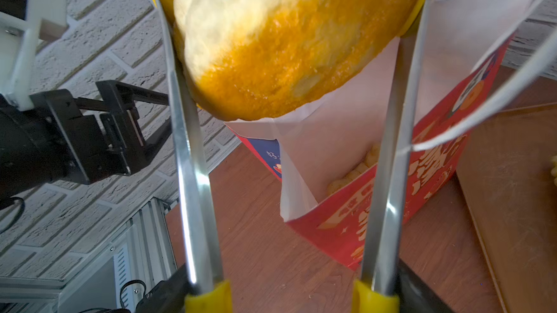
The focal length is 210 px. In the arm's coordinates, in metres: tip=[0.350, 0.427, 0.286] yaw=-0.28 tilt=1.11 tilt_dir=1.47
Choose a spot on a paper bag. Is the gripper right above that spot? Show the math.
Paper bag: pixel (343, 218)
Going straight down, the gripper lands at: (360, 294)
Error right in the image ≈ 0.016 m, after correcting for the viewing angle (in raw pixels, the point is left of the landing spot)
Error up in the image ≈ 0.035 m
Image right, in the arm's axes = (cos(yaw), sin(yaw)) = (cos(-0.28), sin(-0.28)) = (0.961, -0.276)
Image up, in the arm's axes = (-sin(yaw), cos(yaw)) = (0.276, 0.961)
Move = error right × image right + error up × image up = 0.016 × (0.961, -0.276) + 0.035 × (0.276, 0.961) = (0.025, 0.029) m
Target = tip + move = (0.350, 0.427) + (0.025, 0.029) = (0.375, 0.456) m
Distance to move = √(0.025² + 0.029²) = 0.038 m
Lined up (within 0.02 m)? 0.038 ≥ 0.02, so no
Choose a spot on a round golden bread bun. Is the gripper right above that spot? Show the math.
Round golden bread bun: pixel (290, 37)
Going straight down, the gripper lands at: (360, 294)
Error right in the image ≈ 0.022 m, after correcting for the viewing angle (in raw pixels, the point is left of the landing spot)
Error up in the image ≈ 0.055 m
Image right, in the arm's axes = (cos(yaw), sin(yaw)) = (cos(-0.28), sin(-0.28)) = (0.961, -0.276)
Image up, in the arm's axes = (-sin(yaw), cos(yaw)) = (0.276, 0.961)
Move = error right × image right + error up × image up = 0.022 × (0.961, -0.276) + 0.055 × (0.276, 0.961) = (0.036, 0.047) m
Target = tip + move = (0.350, 0.427) + (0.036, 0.047) = (0.386, 0.474) m
Distance to move = √(0.036² + 0.047²) = 0.059 m
Lined up (within 0.02 m)? 0.059 ≥ 0.02, so no
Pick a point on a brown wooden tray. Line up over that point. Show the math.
Brown wooden tray: pixel (510, 188)
Going straight down, the gripper lands at: (360, 294)
Error right in the image ≈ 0.224 m
Error up in the image ≈ 0.114 m
Image right, in the arm's axes = (cos(yaw), sin(yaw)) = (cos(-0.28), sin(-0.28)) = (0.961, -0.276)
Image up, in the arm's axes = (-sin(yaw), cos(yaw)) = (0.276, 0.961)
Move = error right × image right + error up × image up = 0.224 × (0.961, -0.276) + 0.114 × (0.276, 0.961) = (0.247, 0.048) m
Target = tip + move = (0.350, 0.427) + (0.247, 0.048) = (0.597, 0.475) m
Distance to move = √(0.247² + 0.048²) = 0.252 m
Lined up before the move (within 0.02 m)? 0.252 ≥ 0.02, so no
